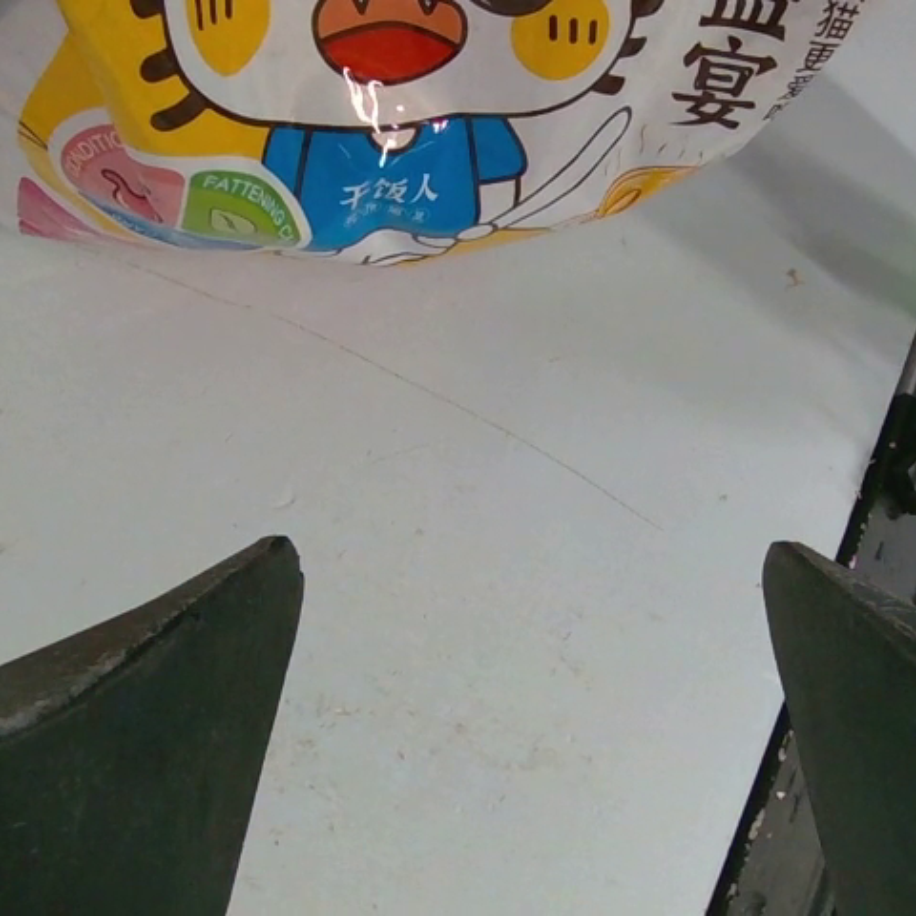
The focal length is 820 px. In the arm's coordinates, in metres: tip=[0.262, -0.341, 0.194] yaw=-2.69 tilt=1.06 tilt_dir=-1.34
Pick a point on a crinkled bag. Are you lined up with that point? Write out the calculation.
Crinkled bag: at (371, 132)
Spot straight below the gripper: (358, 568)
Offset right in the picture ≈ -0.023 m
Offset up in the picture ≈ 0.101 m
Picture right, in the arm's axes = (cos(yaw), sin(yaw)) = (cos(-2.69), sin(-2.69)) = (-0.900, -0.436)
Picture up, in the arm's axes = (-sin(yaw), cos(yaw)) = (0.436, -0.900)
Move = offset right × picture right + offset up × picture up = -0.023 × (-0.900, -0.436) + 0.101 × (0.436, -0.900) = (0.065, -0.081) m
Goal = tip + move = (0.262, -0.341) + (0.065, -0.081) = (0.327, -0.422) m
Distance to move = √(0.065² + (-0.081)²) = 0.104 m
Lined up (within 0.02 m)? 0.104 ≥ 0.02, so no
